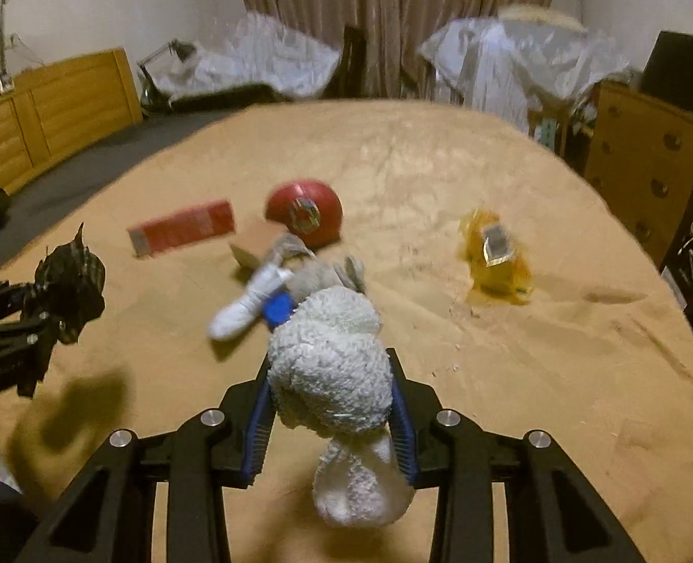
Prompt: Tell me whether the white rolled sock located at column 331, row 364 is closer to the camera than the yellow wrapper located at column 496, row 256. Answer in JSON.
Response: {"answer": true}

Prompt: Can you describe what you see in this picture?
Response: My black gripper is holding a fluffy white bundle above a large tan-covered surface scattered with assorted items, with furniture and plastic-covered things in the background.

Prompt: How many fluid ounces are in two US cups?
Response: 16 fluid ounces

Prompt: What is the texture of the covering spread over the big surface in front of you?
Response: Creased and wrinkled

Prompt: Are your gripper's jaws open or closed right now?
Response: They are partly closed, gripping something between them.

Prompt: Who is nearer to the camera, the spot at column 431, row 121 or the blue cap located at column 278, row 310? Answer in JSON.
Response: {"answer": "blue cap located at column 278, row 310"}

Prompt: How much greater is the camera distance to the spot at column 260, row 102 than to the spot at column 254, row 430 (cm)? Answer in JSON.
Response: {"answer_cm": 144.0}

